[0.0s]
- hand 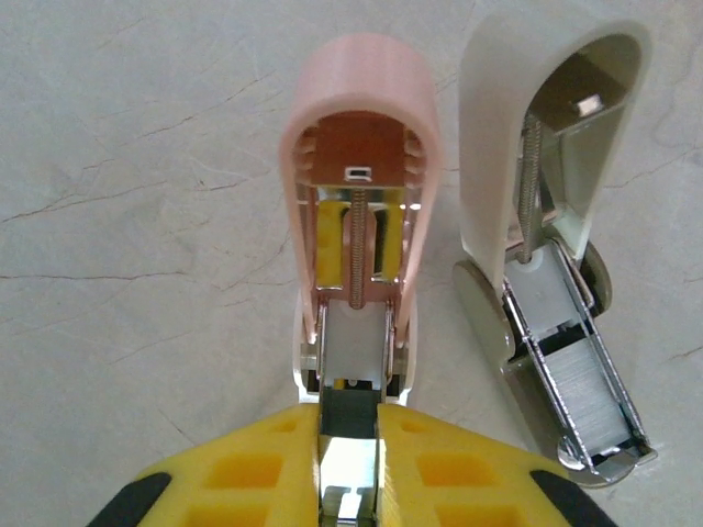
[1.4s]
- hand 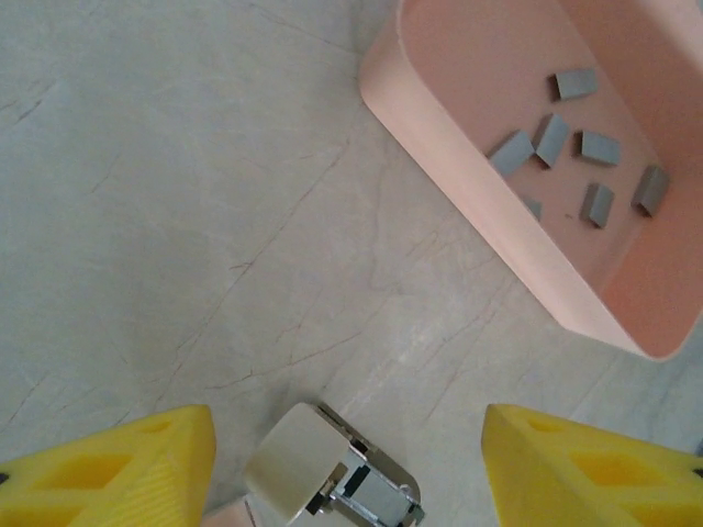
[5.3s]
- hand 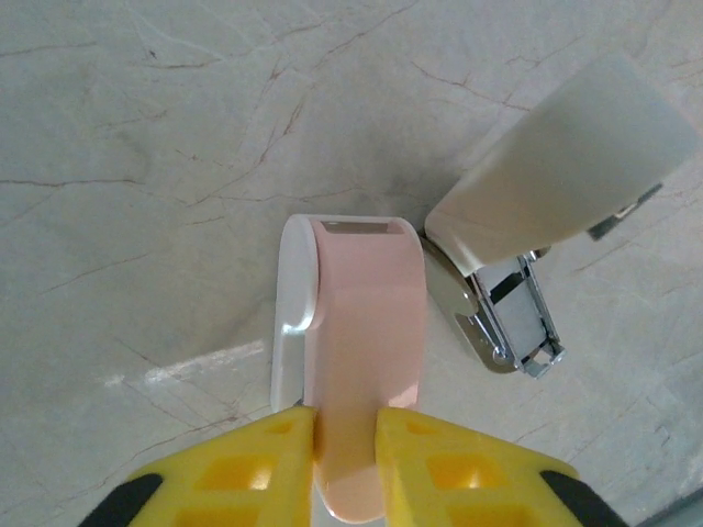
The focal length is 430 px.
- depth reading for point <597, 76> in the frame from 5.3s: 47 millimetres
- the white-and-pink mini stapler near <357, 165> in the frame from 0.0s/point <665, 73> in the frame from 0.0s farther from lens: Point <665, 73> in the frame from 0.0s
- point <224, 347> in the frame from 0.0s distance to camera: 118 millimetres
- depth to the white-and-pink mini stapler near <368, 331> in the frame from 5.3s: 87 millimetres
